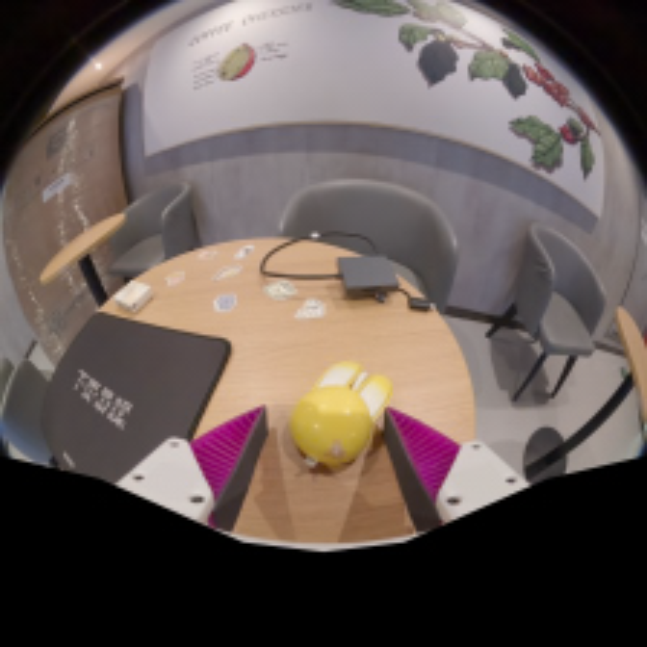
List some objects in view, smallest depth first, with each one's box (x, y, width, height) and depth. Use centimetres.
1. round wooden table: [101, 240, 373, 303], 26.1 cm
2. small white box: [116, 280, 37, 32], 30.0 cm
3. sticker: [295, 300, 31, 21], 30.8 cm
4. sticker: [214, 295, 23, 17], 31.7 cm
5. sticker: [263, 280, 35, 20], 33.5 cm
6. sticker: [165, 272, 20, 14], 36.3 cm
7. gray chair: [280, 179, 179, 133], 92.7 cm
8. gray chair: [110, 182, 89, 98], 141.7 cm

